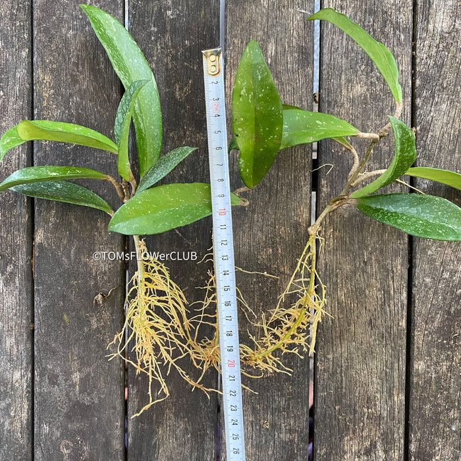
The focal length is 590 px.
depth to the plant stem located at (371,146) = 0.38 m
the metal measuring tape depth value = 0.39 m
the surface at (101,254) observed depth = 0.42 m
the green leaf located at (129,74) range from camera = 0.39 m
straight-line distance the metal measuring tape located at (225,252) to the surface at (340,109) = 0.13 m
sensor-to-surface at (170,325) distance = 0.42 m
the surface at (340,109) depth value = 0.42 m
